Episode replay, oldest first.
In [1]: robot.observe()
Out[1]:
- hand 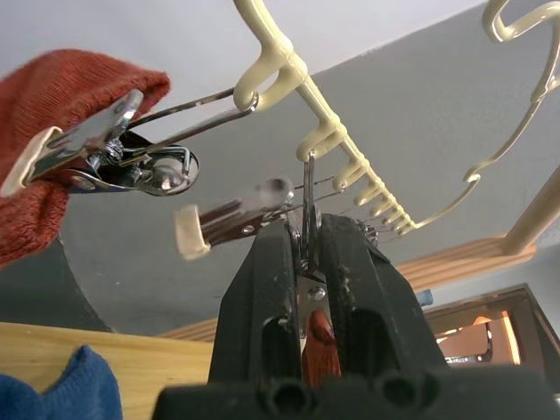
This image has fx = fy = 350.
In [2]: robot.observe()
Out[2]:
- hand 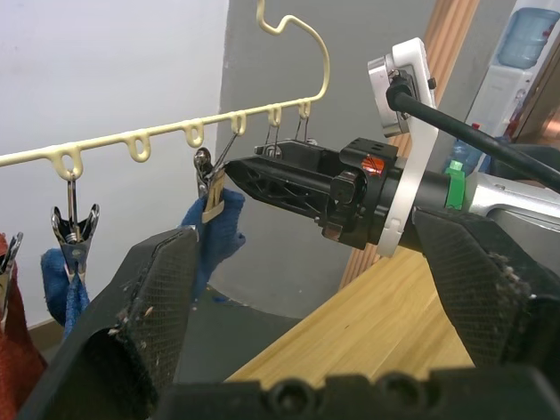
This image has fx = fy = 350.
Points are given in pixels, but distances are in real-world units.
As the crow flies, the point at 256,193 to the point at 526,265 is 15.7 cm.
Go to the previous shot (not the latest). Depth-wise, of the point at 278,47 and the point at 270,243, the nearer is the point at 270,243.
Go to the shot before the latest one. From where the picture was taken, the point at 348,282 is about 6.9 cm away.
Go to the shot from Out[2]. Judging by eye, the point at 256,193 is 21.0 cm from the camera.
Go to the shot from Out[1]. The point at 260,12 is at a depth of 10.9 cm.
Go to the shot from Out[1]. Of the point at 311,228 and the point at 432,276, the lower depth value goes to the point at 311,228.
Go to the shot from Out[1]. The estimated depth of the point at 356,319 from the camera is 6.4 cm.
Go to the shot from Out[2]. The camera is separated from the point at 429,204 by 18.5 cm.
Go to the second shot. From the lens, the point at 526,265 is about 6.7 cm away.
